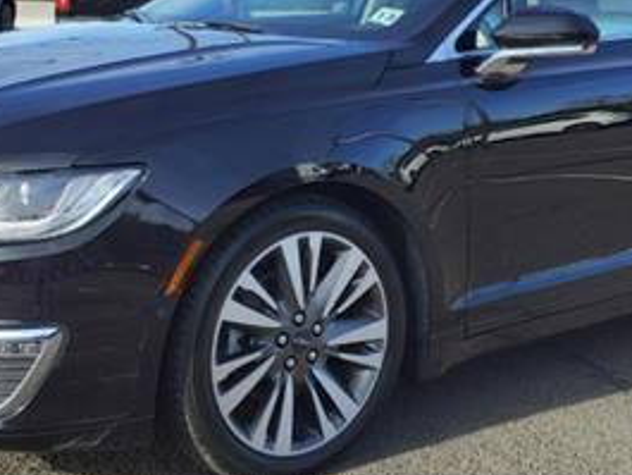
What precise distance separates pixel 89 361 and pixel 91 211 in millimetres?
363

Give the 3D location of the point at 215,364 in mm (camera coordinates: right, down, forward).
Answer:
(-257, 321, 3161)

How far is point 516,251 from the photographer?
3.69 m

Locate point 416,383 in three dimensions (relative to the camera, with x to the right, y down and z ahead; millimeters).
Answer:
(316, 455, 3884)

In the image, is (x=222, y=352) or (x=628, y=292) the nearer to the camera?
(x=222, y=352)

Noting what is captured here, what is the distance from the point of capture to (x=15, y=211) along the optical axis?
2.88 m

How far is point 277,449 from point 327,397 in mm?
200

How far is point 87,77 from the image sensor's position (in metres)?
3.25

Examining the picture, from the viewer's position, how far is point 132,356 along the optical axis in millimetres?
3003

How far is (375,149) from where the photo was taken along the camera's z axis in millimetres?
3307

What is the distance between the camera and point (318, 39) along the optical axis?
3.65 m

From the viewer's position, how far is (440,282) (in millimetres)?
3527

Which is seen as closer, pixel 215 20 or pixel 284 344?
pixel 284 344

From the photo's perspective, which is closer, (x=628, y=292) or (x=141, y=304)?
(x=141, y=304)

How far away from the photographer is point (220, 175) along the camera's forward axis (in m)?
3.03

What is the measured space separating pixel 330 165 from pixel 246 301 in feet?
1.37

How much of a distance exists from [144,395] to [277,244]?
20.1 inches

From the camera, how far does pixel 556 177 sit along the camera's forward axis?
3.75 m

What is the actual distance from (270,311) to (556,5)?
148 cm

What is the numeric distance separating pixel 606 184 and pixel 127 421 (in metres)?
1.75

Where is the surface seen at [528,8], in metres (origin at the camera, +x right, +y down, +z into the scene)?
(0.65, -0.70, 3.68)
